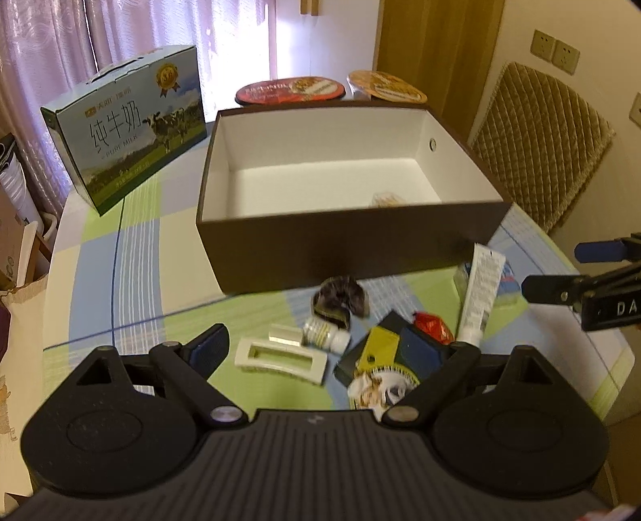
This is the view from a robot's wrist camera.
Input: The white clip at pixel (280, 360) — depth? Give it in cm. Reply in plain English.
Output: The camera sees the white clip at pixel (280, 360) at a depth of 28.5 centimetres.
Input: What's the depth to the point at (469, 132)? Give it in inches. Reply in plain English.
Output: Relative to the camera, the point at (469, 132) sits at a depth of 38.7 inches.
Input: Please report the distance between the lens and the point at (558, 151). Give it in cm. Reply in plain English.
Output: The point at (558, 151) has a depth from the camera of 62.5 centimetres.
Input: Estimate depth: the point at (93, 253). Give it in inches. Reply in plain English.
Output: Along the camera's viewing axis, the point at (93, 253) is 13.9 inches out.
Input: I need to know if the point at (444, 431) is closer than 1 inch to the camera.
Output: no
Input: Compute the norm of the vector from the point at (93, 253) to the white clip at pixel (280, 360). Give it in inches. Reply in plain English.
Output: The point at (93, 253) and the white clip at pixel (280, 360) sit about 12.7 inches from each other.
